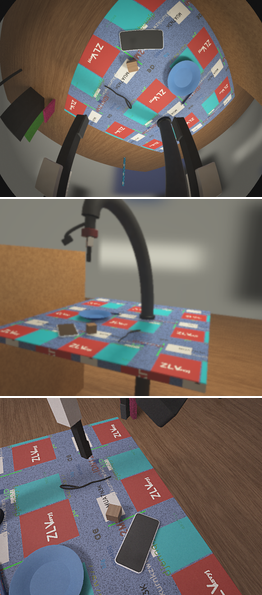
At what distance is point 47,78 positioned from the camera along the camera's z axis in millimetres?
1251

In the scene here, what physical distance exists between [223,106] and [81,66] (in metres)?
0.94

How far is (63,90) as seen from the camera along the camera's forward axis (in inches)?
55.04

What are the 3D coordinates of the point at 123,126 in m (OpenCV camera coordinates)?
(-0.044, 0.173, 0.568)

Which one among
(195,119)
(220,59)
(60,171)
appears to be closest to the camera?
(60,171)

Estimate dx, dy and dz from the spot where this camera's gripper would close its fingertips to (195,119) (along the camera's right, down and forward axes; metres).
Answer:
(0.452, 0.126, 0.442)

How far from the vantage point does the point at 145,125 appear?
56.0cm

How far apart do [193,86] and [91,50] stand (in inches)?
19.07

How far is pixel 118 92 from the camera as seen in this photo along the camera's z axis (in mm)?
430

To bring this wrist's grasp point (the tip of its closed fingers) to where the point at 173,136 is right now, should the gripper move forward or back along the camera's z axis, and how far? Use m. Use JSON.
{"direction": "forward", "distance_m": 0.303}

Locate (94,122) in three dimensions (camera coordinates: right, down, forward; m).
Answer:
(-0.233, 0.149, 0.556)

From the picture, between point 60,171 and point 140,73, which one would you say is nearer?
point 60,171

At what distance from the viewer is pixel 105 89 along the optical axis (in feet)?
1.38

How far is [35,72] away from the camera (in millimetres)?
1155

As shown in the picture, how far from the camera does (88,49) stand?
31.7 centimetres

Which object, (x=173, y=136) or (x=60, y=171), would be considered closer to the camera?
(x=60, y=171)

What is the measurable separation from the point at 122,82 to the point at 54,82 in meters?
1.64

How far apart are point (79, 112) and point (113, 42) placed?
0.44 metres

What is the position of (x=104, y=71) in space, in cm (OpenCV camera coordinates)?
(-11.2, -11.4, 37.2)

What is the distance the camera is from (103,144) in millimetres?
2387

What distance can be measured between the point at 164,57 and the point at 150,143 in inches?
25.42

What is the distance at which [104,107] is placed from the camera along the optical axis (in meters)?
0.48

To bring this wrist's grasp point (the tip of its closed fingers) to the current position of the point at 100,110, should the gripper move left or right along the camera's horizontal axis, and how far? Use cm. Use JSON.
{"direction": "left", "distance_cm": 17.1}

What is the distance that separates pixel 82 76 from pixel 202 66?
56.2 centimetres

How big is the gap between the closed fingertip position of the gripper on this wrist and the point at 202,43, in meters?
0.44

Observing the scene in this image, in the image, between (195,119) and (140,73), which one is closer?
(140,73)

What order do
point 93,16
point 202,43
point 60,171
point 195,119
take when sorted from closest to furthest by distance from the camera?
point 60,171 → point 202,43 → point 195,119 → point 93,16
